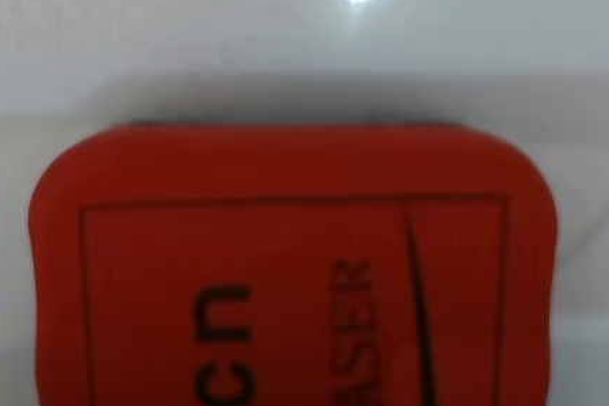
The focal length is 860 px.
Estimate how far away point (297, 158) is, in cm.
8.6
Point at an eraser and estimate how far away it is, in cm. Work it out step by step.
Location: (294, 388)
Opposite edges: (37, 383), (548, 383)
Apparent size = 548 - 37 = 511 px
Physical size: about 5.2 cm
Depth = focal length * physical size / apparent size = 860 * 5.2 / 511 = 8.8 cm
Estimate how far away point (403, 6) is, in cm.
10.3
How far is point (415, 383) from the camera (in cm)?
8.8
